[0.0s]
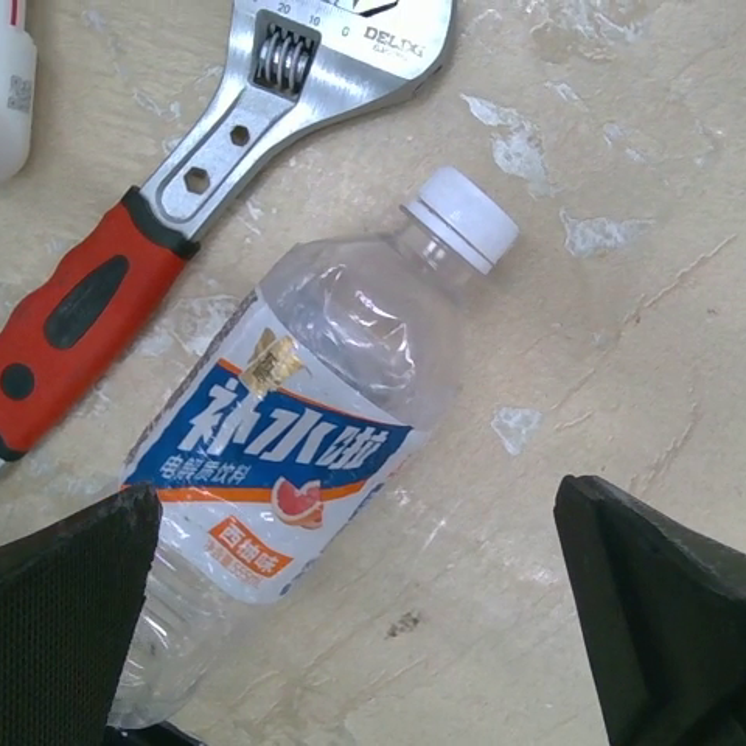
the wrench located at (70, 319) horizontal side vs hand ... left
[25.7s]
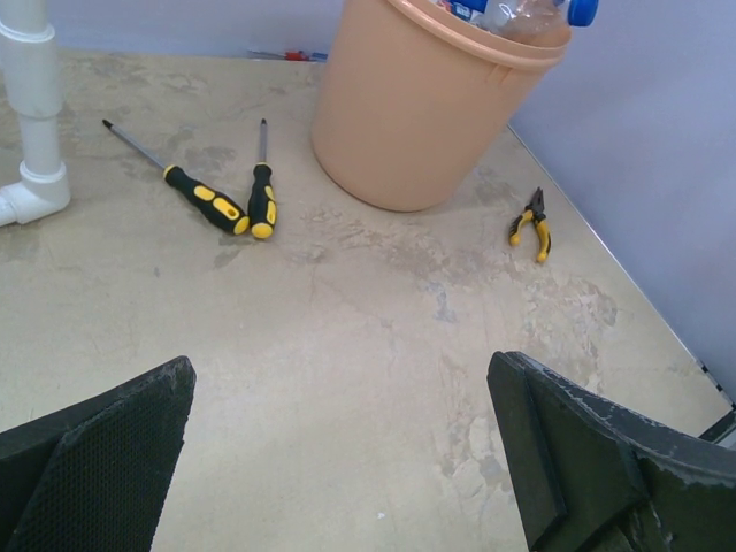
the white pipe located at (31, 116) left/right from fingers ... 24.7 cm to the left
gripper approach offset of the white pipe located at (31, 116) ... 25.0 cm
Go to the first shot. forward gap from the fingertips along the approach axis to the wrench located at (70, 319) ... 8.6 cm
